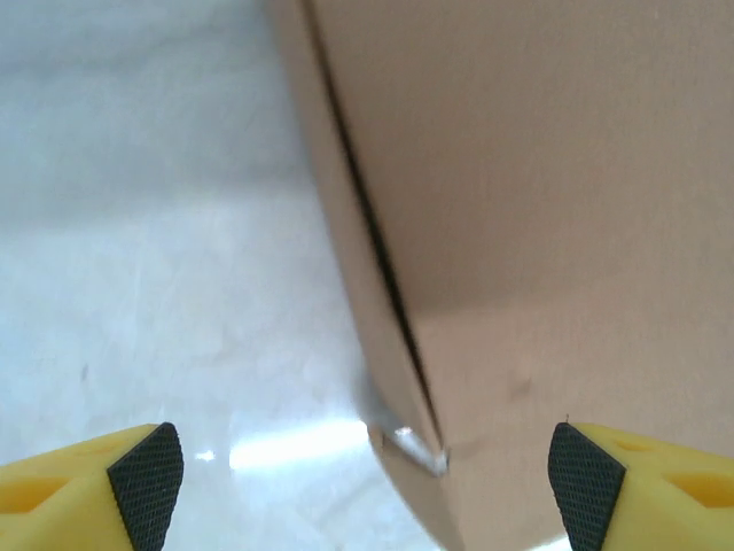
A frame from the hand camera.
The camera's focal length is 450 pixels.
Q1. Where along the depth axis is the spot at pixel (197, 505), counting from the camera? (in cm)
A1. 17.7 cm

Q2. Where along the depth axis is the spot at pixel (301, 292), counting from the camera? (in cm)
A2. 17.1 cm

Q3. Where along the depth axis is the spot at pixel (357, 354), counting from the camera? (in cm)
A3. 18.0 cm

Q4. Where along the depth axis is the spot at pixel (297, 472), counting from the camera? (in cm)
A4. 18.4 cm

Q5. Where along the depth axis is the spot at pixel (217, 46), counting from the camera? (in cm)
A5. 15.0 cm

